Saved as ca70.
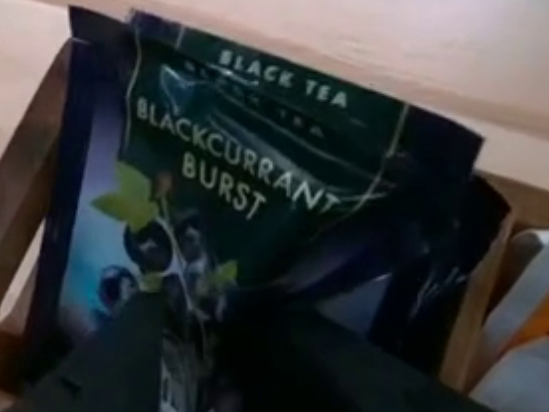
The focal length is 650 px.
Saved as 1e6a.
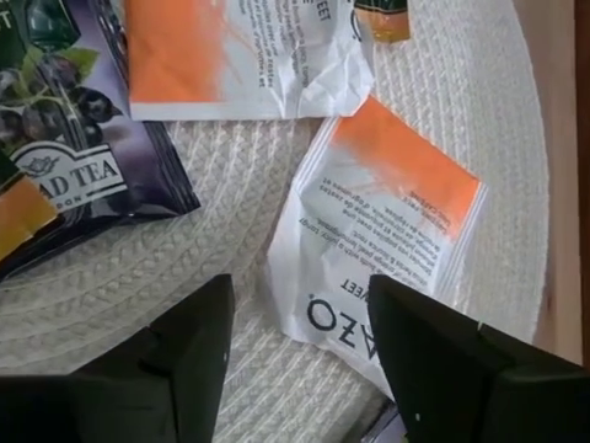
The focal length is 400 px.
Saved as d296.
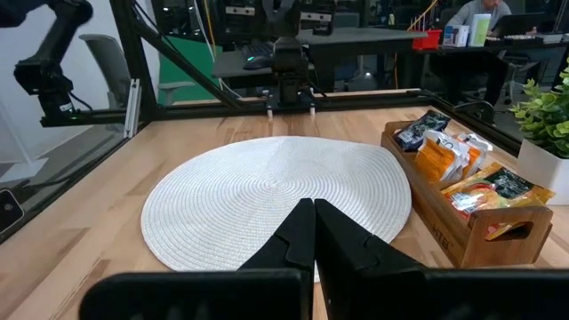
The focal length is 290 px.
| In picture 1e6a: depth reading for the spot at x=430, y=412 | 8 cm. |
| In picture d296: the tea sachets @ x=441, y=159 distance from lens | 35 cm. |
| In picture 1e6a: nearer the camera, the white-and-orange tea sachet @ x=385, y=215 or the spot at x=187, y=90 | The spot at x=187, y=90. |
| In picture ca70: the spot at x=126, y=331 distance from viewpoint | 9 cm. |
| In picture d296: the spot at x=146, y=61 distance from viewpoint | 67 cm. |
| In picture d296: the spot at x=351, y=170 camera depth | 46 cm. |
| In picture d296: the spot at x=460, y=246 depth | 28 cm. |
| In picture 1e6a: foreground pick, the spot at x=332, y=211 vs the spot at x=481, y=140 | The spot at x=332, y=211. |
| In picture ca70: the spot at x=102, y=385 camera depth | 7 cm. |
